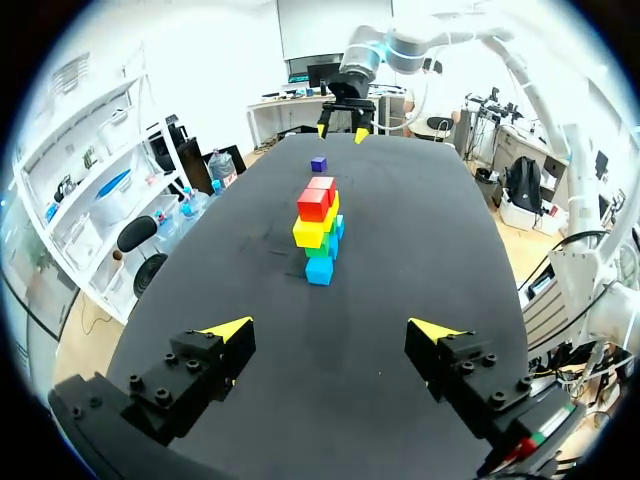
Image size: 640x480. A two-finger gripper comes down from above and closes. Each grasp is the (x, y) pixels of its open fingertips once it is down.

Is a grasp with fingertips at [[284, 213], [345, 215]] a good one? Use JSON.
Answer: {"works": true}

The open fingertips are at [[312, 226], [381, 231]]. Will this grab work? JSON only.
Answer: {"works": false, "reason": "finger_hits_object"}

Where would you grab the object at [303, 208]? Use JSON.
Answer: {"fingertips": [[289, 222], [345, 196]]}

